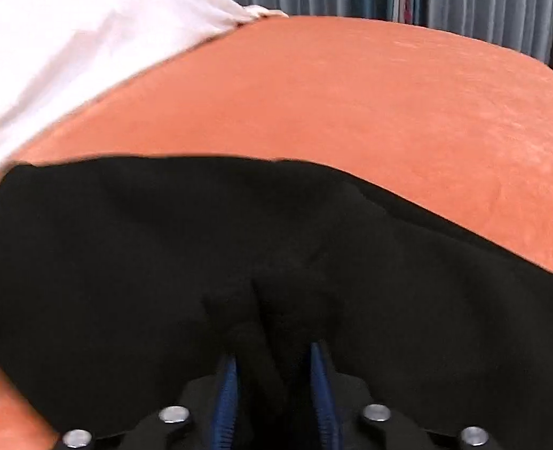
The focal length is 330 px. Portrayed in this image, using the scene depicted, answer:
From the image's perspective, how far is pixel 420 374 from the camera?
120 mm

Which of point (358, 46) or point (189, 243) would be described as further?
point (358, 46)

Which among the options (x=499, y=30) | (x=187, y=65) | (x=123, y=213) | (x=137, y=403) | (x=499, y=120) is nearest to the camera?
(x=137, y=403)

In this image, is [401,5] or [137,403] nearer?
[137,403]

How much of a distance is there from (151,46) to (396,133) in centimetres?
68.9

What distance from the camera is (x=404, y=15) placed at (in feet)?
4.662

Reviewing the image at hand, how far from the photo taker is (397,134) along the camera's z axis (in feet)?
0.915

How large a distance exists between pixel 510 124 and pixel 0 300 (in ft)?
1.698

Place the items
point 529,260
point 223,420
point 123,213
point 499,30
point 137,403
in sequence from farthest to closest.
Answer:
point 499,30, point 123,213, point 529,260, point 137,403, point 223,420

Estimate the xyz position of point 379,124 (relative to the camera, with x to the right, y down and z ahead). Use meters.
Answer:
(0.097, -0.098, 0.298)

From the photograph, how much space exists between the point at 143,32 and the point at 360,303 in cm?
82.9

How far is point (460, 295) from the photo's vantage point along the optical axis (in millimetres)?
144

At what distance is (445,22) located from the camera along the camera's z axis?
135.0 cm

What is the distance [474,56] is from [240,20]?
84.3 centimetres

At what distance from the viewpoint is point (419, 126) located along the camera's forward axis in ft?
0.961

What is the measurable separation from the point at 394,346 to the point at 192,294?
10.3 centimetres

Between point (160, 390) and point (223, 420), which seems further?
point (160, 390)

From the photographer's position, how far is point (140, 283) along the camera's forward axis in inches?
6.87

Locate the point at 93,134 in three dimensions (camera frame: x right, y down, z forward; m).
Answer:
(-0.240, -0.127, 0.382)

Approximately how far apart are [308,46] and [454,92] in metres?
0.365

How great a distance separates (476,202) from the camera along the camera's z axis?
199 mm

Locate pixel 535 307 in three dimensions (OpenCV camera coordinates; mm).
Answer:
(137, 38, 132)

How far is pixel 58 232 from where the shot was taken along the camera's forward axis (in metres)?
0.216
